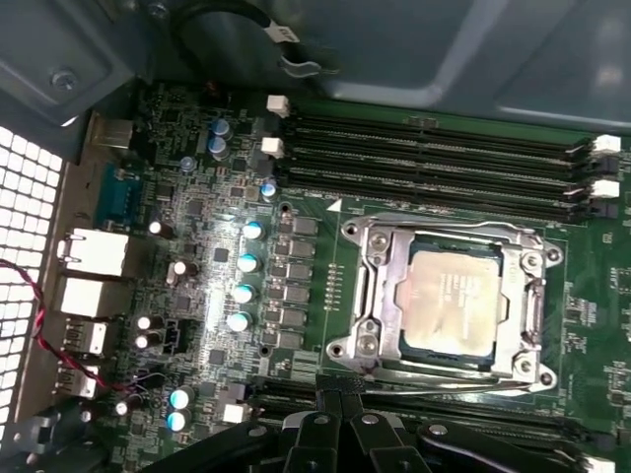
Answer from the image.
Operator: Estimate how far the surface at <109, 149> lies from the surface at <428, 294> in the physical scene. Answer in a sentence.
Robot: A straight line from the surface at <428, 294> to the surface at <109, 149> would be 15.2 centimetres long.
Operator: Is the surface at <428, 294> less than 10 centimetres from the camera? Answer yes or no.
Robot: no
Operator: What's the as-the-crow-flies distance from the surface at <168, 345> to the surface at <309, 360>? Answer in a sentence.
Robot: The Euclidean distance from the surface at <168, 345> to the surface at <309, 360> measures 6.2 centimetres.
